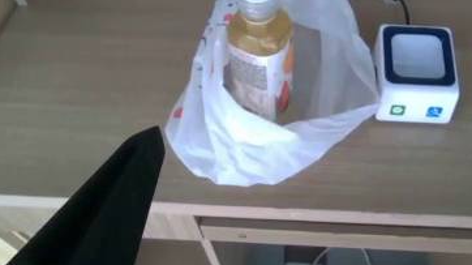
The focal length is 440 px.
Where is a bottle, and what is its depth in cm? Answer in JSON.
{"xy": [260, 26], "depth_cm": 40.6}
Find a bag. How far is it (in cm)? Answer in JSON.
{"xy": [243, 150], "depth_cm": 41.4}
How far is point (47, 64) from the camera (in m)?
0.58
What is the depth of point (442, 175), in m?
0.48
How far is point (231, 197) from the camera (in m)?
0.46
